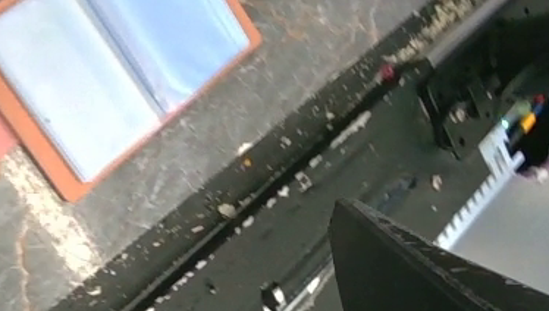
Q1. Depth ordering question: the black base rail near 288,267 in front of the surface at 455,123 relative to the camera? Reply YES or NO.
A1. YES

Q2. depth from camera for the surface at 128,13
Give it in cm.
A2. 33.5 cm

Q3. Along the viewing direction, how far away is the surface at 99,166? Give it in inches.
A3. 12.7 in

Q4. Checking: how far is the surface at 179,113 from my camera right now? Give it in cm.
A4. 36.3 cm

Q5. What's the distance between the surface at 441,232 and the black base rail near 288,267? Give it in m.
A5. 0.143 m

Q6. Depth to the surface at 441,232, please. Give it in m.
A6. 0.497 m

